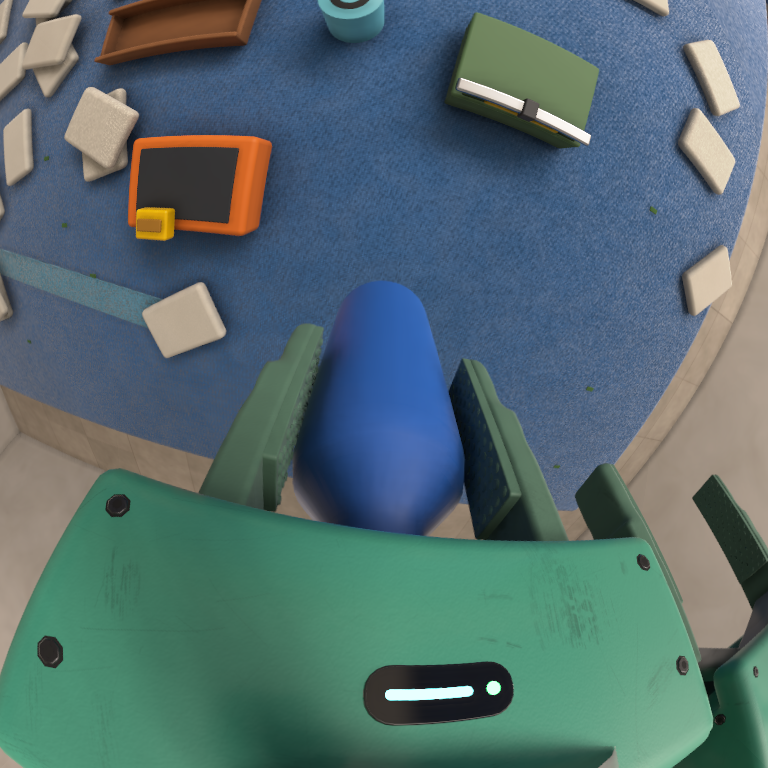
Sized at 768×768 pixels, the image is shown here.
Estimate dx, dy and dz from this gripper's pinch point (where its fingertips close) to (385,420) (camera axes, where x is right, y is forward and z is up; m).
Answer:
(-0.001, -0.057, -0.022)

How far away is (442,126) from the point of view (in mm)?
326

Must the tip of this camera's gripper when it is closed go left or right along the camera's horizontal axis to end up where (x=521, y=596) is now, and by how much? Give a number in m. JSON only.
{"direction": "right", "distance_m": 0.019}

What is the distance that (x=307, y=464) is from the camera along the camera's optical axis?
90 millimetres

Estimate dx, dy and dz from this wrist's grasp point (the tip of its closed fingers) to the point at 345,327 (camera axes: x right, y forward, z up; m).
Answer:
(-0.018, 0.001, 0.012)

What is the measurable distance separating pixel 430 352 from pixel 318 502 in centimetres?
7.6

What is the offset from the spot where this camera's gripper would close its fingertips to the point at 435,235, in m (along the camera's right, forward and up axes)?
(0.064, 0.259, 0.176)

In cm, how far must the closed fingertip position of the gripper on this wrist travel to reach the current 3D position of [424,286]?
32.4

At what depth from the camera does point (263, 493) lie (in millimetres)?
78

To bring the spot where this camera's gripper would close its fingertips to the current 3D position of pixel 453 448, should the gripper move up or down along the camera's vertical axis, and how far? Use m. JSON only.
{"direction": "down", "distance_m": 0.031}

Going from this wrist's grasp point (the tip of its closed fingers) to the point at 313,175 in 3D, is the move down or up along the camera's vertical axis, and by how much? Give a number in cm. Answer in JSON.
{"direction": "up", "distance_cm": 24.4}

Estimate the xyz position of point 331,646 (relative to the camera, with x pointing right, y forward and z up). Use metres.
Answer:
(-0.006, 0.032, -0.031)

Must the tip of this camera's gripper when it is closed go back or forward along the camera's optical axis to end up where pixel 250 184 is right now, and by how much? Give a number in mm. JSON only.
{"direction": "forward", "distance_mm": 171}

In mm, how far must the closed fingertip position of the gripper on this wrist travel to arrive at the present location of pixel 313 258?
328

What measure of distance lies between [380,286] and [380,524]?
13.8 cm

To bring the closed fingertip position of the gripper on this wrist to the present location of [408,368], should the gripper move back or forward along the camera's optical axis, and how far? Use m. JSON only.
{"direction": "back", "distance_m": 0.034}

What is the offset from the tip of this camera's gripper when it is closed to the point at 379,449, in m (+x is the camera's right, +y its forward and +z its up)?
(-0.003, -0.061, -0.029)

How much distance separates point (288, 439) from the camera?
0.086 metres

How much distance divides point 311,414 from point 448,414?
4.2 cm

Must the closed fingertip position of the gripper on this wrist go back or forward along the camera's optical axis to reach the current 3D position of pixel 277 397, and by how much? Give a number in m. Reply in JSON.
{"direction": "back", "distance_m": 0.059}
